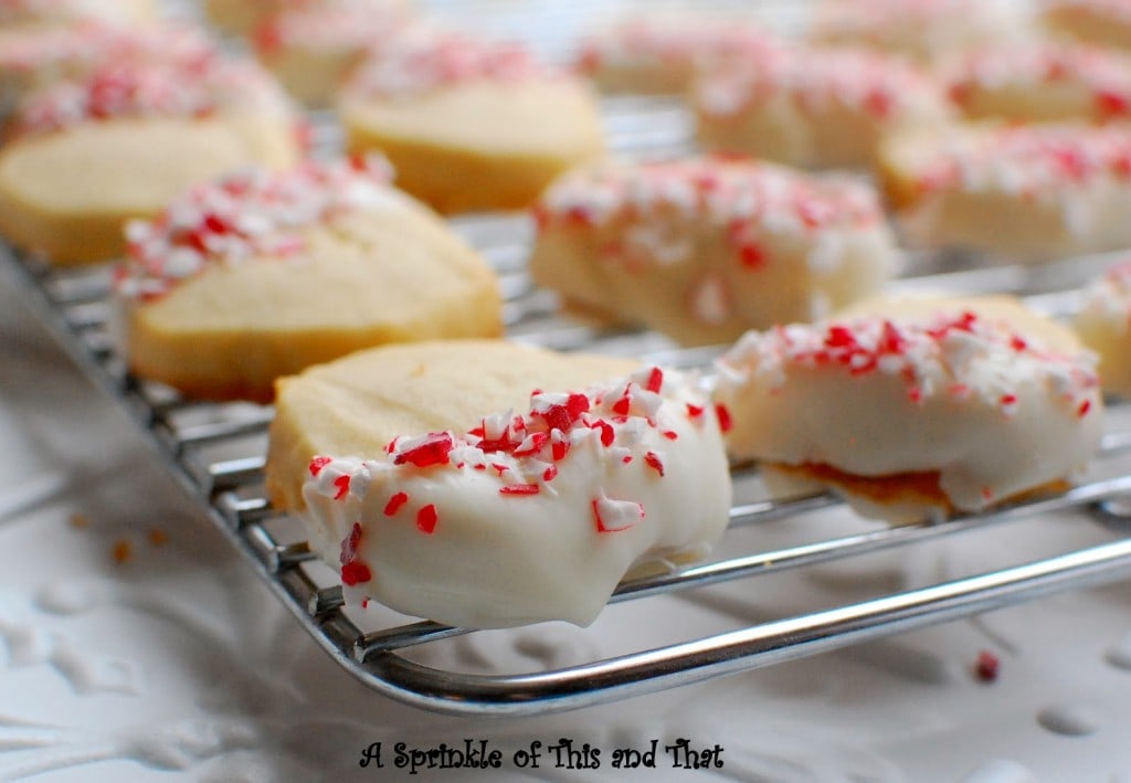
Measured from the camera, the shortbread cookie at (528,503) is two hundred thirty-two millimetres away.
